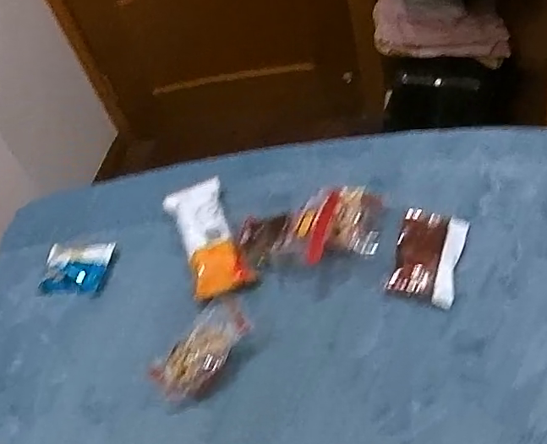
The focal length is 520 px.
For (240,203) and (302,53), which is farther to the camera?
(302,53)

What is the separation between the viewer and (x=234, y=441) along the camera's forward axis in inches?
13.02

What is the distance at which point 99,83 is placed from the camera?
1664mm

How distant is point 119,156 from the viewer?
5.893 ft

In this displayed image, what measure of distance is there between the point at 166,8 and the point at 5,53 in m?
0.484

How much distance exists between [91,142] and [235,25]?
1.969 feet

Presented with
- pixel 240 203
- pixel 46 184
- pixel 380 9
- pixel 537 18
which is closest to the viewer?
pixel 240 203

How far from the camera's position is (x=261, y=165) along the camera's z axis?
0.520m

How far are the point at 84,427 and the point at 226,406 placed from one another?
12.1cm

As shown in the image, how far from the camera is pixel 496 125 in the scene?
1118 millimetres

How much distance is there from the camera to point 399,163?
478 mm

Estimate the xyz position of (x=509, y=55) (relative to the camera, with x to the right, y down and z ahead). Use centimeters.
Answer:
(49.1, -38.7, 99.7)

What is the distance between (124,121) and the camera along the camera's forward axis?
1797 millimetres

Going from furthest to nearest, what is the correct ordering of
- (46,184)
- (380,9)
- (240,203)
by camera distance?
1. (46,184)
2. (380,9)
3. (240,203)

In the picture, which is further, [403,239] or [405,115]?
[405,115]

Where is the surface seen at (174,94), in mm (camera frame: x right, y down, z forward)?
(-326, -444, 1696)

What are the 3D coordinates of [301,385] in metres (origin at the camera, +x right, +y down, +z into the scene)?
(0.020, 0.114, 0.349)

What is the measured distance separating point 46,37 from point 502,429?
5.179 ft

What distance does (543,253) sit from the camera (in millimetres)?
376

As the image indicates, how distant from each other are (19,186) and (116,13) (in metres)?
0.609

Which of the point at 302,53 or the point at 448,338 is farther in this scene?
the point at 302,53

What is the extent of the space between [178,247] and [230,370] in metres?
0.144

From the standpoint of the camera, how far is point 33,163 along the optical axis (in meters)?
1.368
